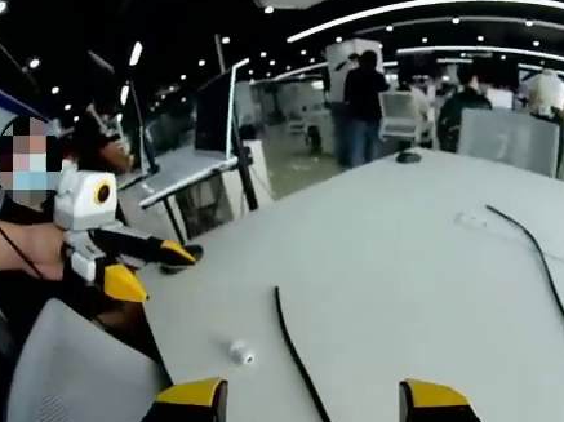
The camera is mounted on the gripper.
- Tell me how far it is between the point at x=435, y=280 and the point at x=413, y=272. Answer in centimeters.
- 3.9 centimeters.
- Tell me how far it is between the point at x=491, y=155 and the point at x=111, y=270. Answer in centimeters.
- 122.8 centimeters.
- Tell me how far it is between the point at x=288, y=316 and the point at x=256, y=174. Answer in centimeters.
- 188.7 centimeters.
- Which is more close to camera, the point at x=491, y=155 or the point at x=111, y=270?
- The point at x=111, y=270.
